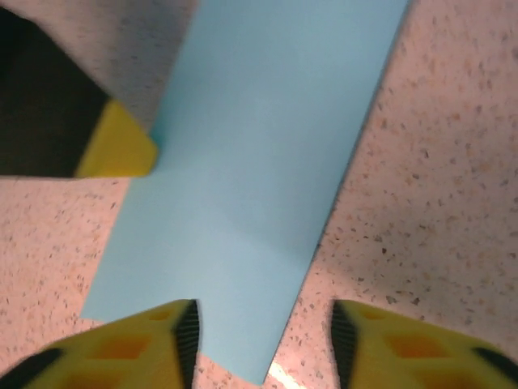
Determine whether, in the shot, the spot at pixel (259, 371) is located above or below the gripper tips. Below.
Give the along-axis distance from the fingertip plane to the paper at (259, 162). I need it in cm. About 8.9 cm.
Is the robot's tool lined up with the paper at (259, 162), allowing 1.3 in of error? Yes.
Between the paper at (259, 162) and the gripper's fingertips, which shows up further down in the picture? The gripper's fingertips.
